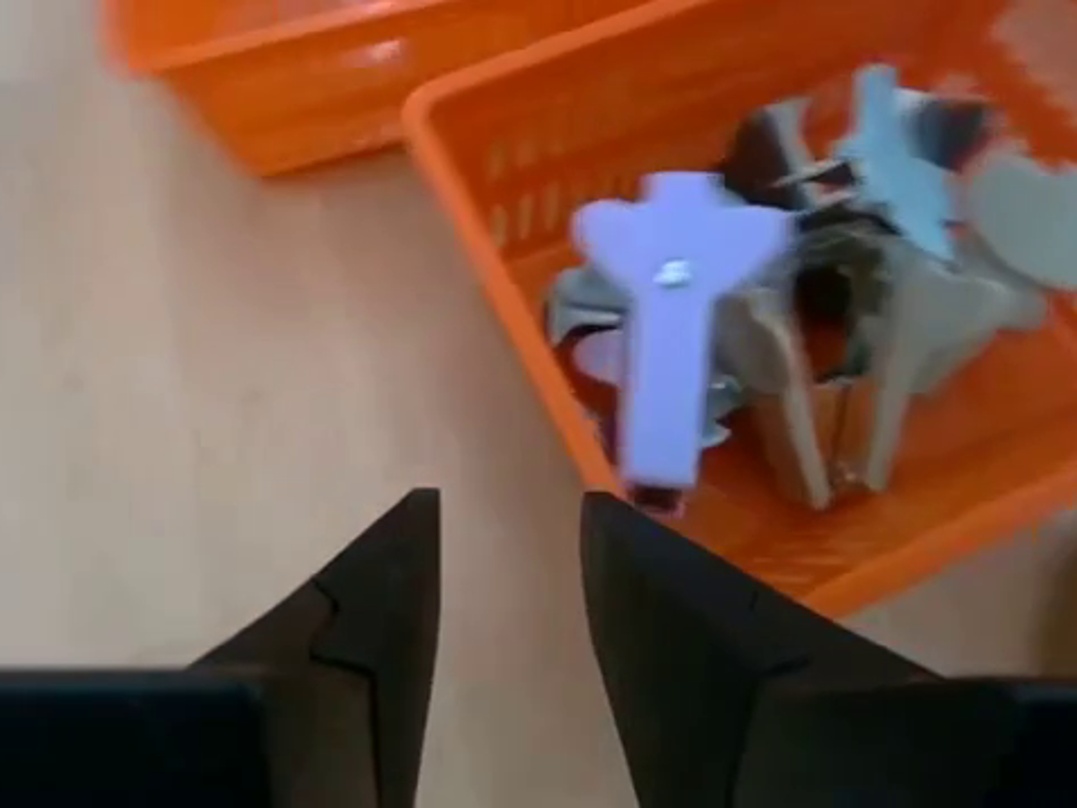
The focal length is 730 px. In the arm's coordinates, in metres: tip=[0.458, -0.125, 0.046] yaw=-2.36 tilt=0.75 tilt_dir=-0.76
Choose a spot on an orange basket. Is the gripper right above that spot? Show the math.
Orange basket: pixel (617, 104)
Spot straight below the gripper: (506, 584)
Gap right in the image ≈ 0.025 m
Gap up in the image ≈ 0.095 m
Image right, in the arm's axes = (cos(yaw), sin(yaw)) = (cos(-2.36), sin(-2.36)) = (-0.710, -0.704)
Image up, in the arm's axes = (-sin(yaw), cos(yaw)) = (0.704, -0.710)
Move = gap right * image right + gap up * image up = 0.025 * (-0.710, -0.704) + 0.095 * (0.704, -0.710) = (0.049, -0.085) m
Target = tip + move = (0.458, -0.125) + (0.049, -0.085) = (0.507, -0.210) m
Length of the move = sqrt(0.049^2 + (-0.085)^2) = 0.098 m
Lined up (within 0.02 m)? 0.098 >= 0.02, so no
